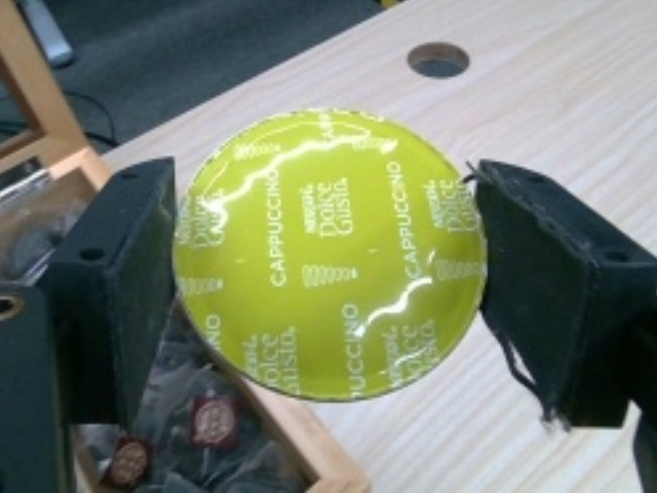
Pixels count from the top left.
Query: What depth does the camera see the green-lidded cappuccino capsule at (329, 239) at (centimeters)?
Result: 8.3 centimeters
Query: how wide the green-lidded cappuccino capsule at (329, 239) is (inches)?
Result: 1.8 inches
